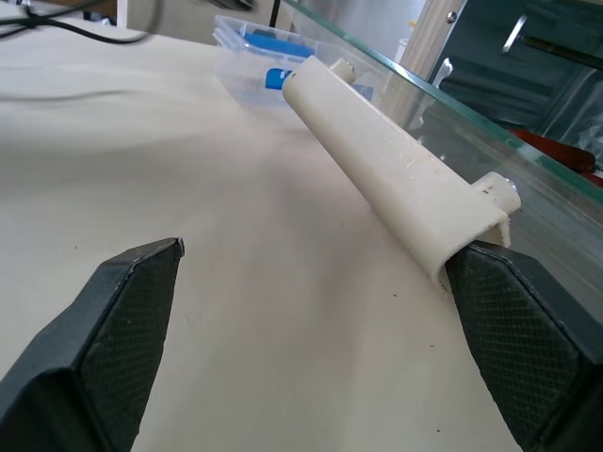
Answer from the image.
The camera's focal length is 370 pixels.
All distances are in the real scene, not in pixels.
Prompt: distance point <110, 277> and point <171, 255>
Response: 23 mm.

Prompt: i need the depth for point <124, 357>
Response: 64 mm.

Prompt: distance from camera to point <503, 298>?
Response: 70 mm.

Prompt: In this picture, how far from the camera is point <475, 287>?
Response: 81 mm.

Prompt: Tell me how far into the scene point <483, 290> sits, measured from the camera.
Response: 77 mm.

